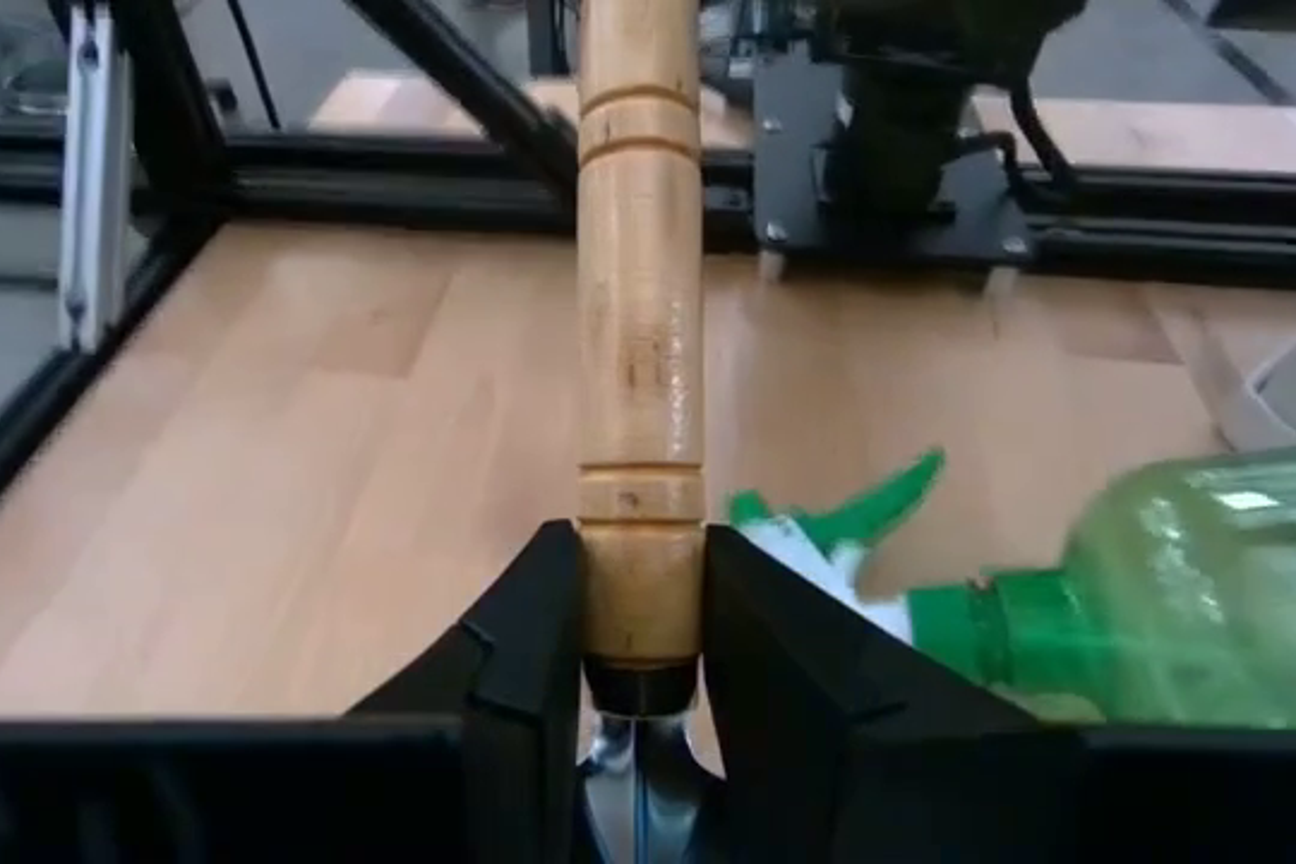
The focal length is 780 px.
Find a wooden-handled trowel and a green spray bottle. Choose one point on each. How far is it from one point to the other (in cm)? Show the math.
Wooden-handled trowel: pixel (637, 289), depth: about 10.8 cm
Green spray bottle: pixel (1153, 577), depth: about 18.9 cm
Difference across the image: about 14.5 cm
Depth difference = 18.9 - 10.8 = 8.1 cm
Distance = sqrt(difference across the image^2 + depth difference^2) = sqrt(14.5^2 + 8.1^2) = 16.6 cm
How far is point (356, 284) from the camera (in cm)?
38.4
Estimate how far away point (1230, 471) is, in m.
0.191
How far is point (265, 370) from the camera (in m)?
0.344
